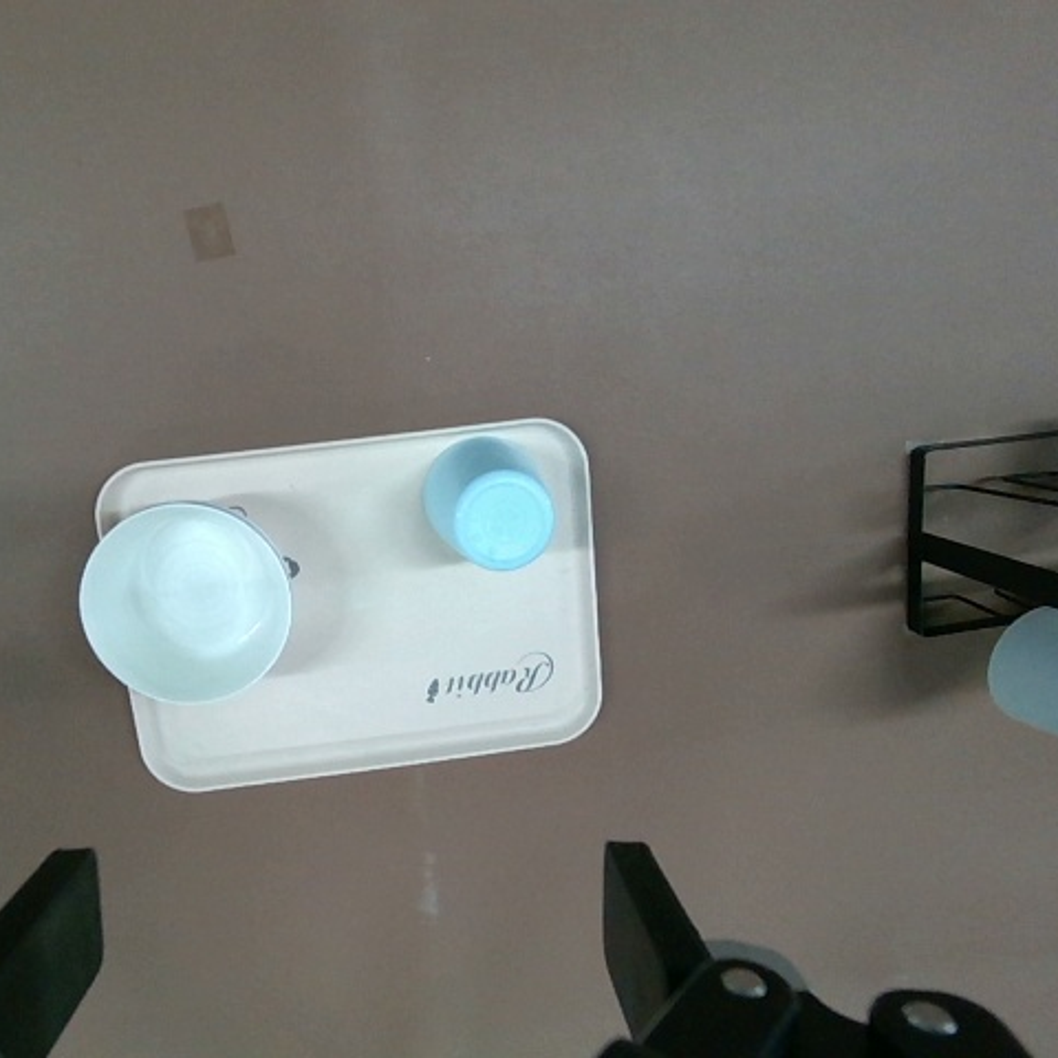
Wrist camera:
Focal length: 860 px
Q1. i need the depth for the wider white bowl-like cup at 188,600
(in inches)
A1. 20.7 inches

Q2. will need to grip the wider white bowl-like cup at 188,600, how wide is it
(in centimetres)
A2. 11.8 centimetres

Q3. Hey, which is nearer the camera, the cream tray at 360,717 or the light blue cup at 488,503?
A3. the light blue cup

